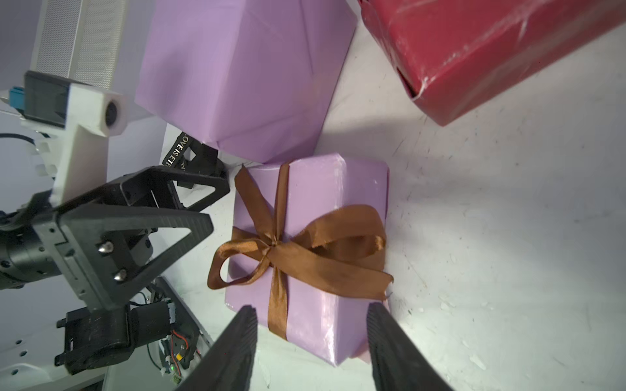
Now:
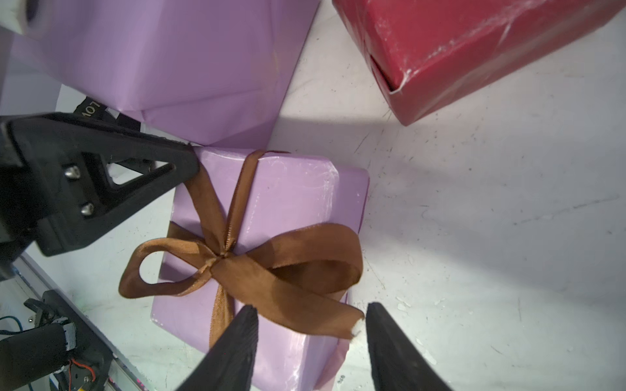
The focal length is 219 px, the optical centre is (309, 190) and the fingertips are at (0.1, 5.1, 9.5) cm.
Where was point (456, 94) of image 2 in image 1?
[492, 90]
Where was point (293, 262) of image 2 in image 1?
[328, 240]
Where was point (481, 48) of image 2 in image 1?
[501, 46]
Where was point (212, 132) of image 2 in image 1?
[267, 151]
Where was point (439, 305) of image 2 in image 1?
[487, 307]
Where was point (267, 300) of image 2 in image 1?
[313, 273]
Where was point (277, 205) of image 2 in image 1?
[306, 197]
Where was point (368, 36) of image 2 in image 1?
[393, 51]
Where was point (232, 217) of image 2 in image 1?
[277, 213]
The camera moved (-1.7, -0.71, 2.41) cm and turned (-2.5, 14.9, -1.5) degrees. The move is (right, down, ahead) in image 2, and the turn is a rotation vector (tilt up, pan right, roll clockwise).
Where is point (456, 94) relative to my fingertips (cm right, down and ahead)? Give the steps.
In image 1: (492, 90)
Lens distortion: small
Without the rotation = (492, 90) rotated by (2.5, -14.9, 1.5) degrees = (415, 99)
Shift in x = 415 − 456 = -41 px
Pixels from centre = 415 − 309 = 106 px
Depth = (focal length × move right − pixels from centre × move ahead) / shift = (219 × (-1.7) − 106 × 2.41) / (-41) = (-372.3 − 255.46) / (-41) = -627.76 / (-41) = 15.3 cm
Right of the camera ≈ 10.3 cm
Down from the camera ≈ -6.2 cm
Offset = (right, down, depth) − fingertips = (10.3, -6.2, 15.3) − (0.1, 5.1, 9.5) = (10.2, -11.3, 5.8) cm
Would the fingertips close on that exact spot? no
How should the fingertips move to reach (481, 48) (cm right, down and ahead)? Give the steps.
In image 1: (501, 46)
Lens distortion: small
Without the rotation = (501, 46) rotated by (2.5, -14.9, 1.5) degrees = (424, 61)
Shift in x = 424 − 481 = -57 px
Pixels from centre = 424 − 309 = 115 px
Depth = (focal length × move right − pixels from centre × move ahead) / shift = (219 × (-1.7) − 115 × 2.41) / (-57) = (-372.3 − 277.15) / (-57) = -649.45 / (-57) = 11.4 cm
Right of the camera ≈ 9.0 cm
Down from the camera ≈ -6.9 cm
Offset = (right, down, depth) − fingertips = (9.0, -6.9, 11.4) − (0.1, 5.1, 9.5) = (8.9, -12.0, 1.9) cm
Would the fingertips close on that exact spot? no
